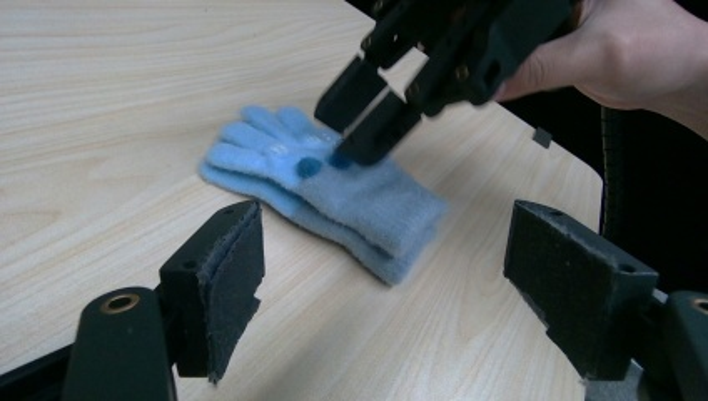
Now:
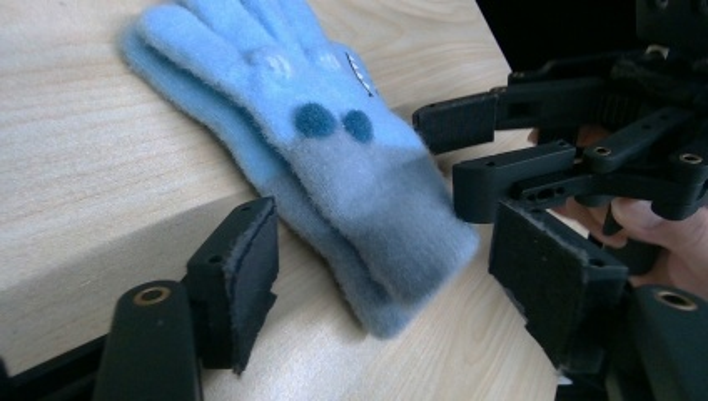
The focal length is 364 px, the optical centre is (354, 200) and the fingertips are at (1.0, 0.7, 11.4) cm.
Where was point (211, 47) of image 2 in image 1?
[243, 155]
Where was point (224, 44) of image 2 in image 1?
[249, 151]
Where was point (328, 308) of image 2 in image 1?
[357, 275]
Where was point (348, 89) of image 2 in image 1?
[323, 146]
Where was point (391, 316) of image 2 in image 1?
[395, 265]
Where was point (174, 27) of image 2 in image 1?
[223, 153]
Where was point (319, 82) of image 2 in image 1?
[306, 147]
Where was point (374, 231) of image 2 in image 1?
[360, 215]
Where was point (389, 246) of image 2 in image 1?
[372, 220]
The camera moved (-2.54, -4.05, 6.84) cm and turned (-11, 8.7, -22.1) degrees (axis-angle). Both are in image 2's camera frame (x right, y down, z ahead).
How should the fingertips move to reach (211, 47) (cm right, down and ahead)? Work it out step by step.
Match in image 1: (243, 155)
Lens distortion: small
Without the rotation = (243, 155) rotated by (11, -8.7, 22.1) degrees = (215, 23)
Disparity in y = 23 - 47 = -24 px
Pixels from centre = 23 - 200 = -177 px
Depth = (focal length · move down - pixels from centre · move ahead) / disparity = (364 · (-4.05) - (-177) · 6.84) / (-24) = (-1474.2 - (-1210.68)) / (-24) = -263.52 / (-24) = 11.0 cm
Right of the camera = (x - centre x) · depth / focal length = (211 - 354) · 11.0 / 364 = -4.3 cm
Down from the camera = (y - centre y) · depth / focal length = (47 - 200) · 11.0 / 364 = -4.6 cm
Offset = (right, down, depth) - fingertips = (-4.3, -4.6, 11.0) - (1.0, 0.7, 11.4) = (-5.3, -5.3, -0.4) cm
Would the fingertips close on that exact spot? no
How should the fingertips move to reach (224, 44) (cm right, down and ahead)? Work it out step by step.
Match in image 1: (249, 151)
Lens distortion: small
Without the rotation = (249, 151) rotated by (11, -8.7, 22.1) degrees = (223, 21)
Disparity in y = 21 - 44 = -23 px
Pixels from centre = 21 - 200 = -179 px
Depth = (focal length · move down - pixels from centre · move ahead) / disparity = (364 · (-4.05) - (-179) · 6.84) / (-23) = (-1474.2 - (-1224.36)) / (-23) = -249.84 / (-23) = 10.9 cm
Right of the camera = (x - centre x) · depth / focal length = (224 - 354) · 10.9 / 364 = -3.9 cm
Down from the camera = (y - centre y) · depth / focal length = (44 - 200) · 10.9 / 364 = -4.7 cm
Offset = (right, down, depth) - fingertips = (-3.9, -4.7, 10.9) - (1.0, 0.7, 11.4) = (-4.9, -5.4, -0.5) cm
Would the fingertips close on that exact spot? no
